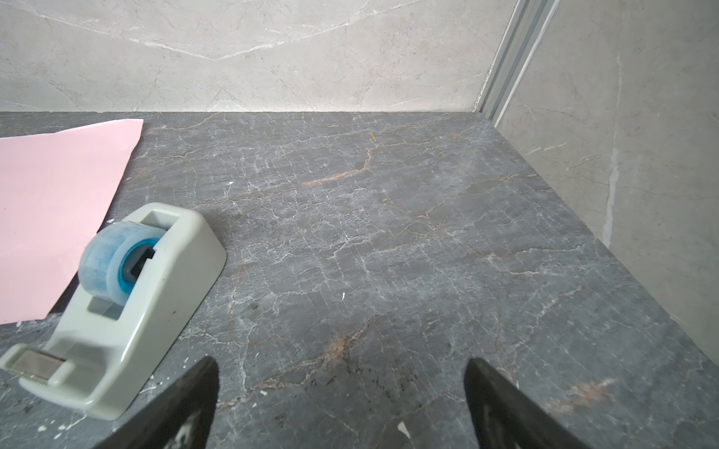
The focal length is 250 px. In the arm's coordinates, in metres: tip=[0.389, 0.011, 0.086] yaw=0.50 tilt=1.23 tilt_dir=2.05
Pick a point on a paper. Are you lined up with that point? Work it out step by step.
Paper: at (51, 202)
Where the gripper would land, going straight down: (336, 410)
Offset right in the image ≈ -0.282 m
Offset up in the image ≈ 0.161 m
Image right, in the arm's axes = (cos(yaw), sin(yaw)) = (cos(0.50), sin(0.50)) = (0.878, 0.479)
Image up, in the arm's axes = (-sin(yaw), cos(yaw)) = (-0.479, 0.878)
Move = offset right × image right + offset up × image up = -0.282 × (0.878, 0.479) + 0.161 × (-0.479, 0.878) = (-0.325, 0.006) m
New position = tip + move = (0.389, 0.011) + (-0.325, 0.006) = (0.064, 0.017) m
Length of the move = √((-0.325)² + 0.006²) = 0.325 m
Lined up (within 0.02 m)? 0.325 ≥ 0.02, so no
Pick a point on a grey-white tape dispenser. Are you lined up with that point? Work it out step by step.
Grey-white tape dispenser: at (128, 304)
Where the gripper would land, going straight down: (336, 410)
Offset right in the image ≈ -0.121 m
Offset up in the image ≈ 0.042 m
Image right, in the arm's axes = (cos(yaw), sin(yaw)) = (cos(0.50), sin(0.50)) = (0.878, 0.479)
Image up, in the arm's axes = (-sin(yaw), cos(yaw)) = (-0.479, 0.878)
Move = offset right × image right + offset up × image up = -0.121 × (0.878, 0.479) + 0.042 × (-0.479, 0.878) = (-0.126, -0.021) m
New position = tip + move = (0.389, 0.011) + (-0.126, -0.021) = (0.263, -0.010) m
Length of the move = √((-0.126)² + (-0.021)²) = 0.128 m
Lined up (within 0.02 m)? 0.128 ≥ 0.02, so no
